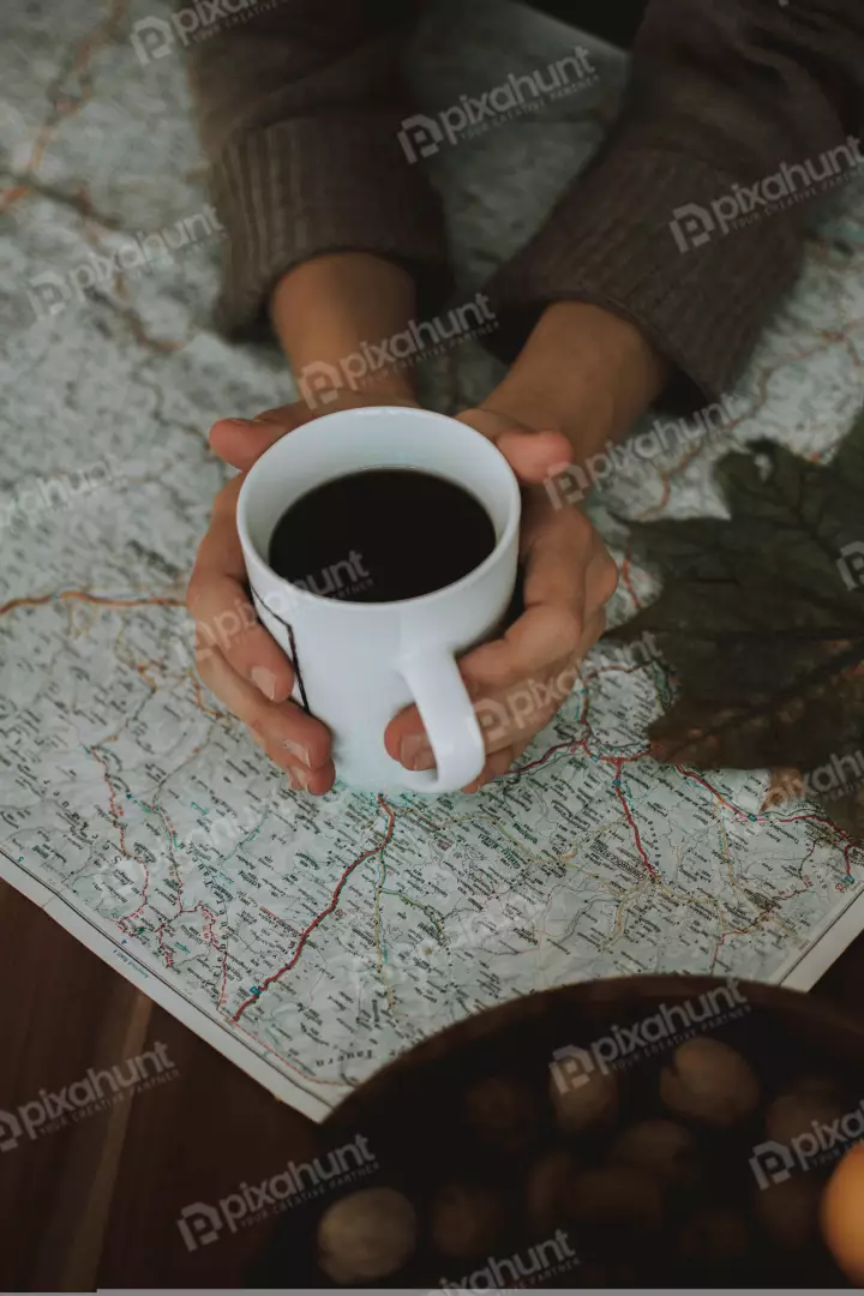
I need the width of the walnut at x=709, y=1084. 2.8 centimeters
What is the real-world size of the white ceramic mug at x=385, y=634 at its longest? 12.0 centimeters
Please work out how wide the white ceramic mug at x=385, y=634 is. 8.2 centimeters
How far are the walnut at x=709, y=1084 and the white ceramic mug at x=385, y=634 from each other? 15.9 centimeters
